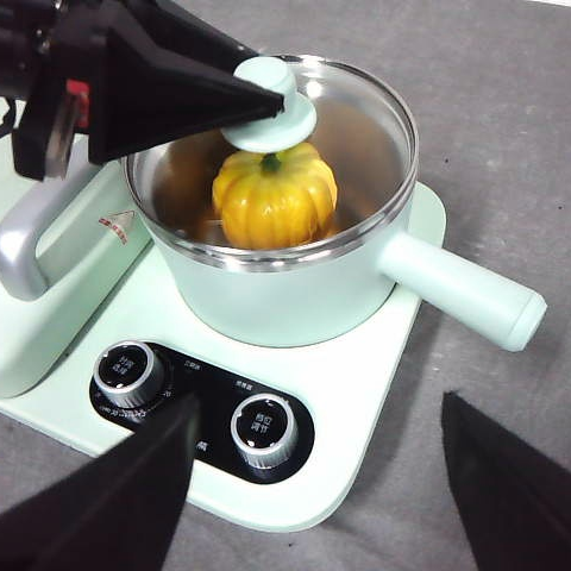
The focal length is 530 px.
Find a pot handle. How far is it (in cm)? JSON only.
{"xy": [491, 303], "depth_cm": 25.7}
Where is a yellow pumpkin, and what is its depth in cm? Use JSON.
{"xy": [275, 199], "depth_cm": 32.5}
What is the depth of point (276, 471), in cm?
27.5
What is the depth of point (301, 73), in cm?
33.3
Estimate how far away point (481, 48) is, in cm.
58.5
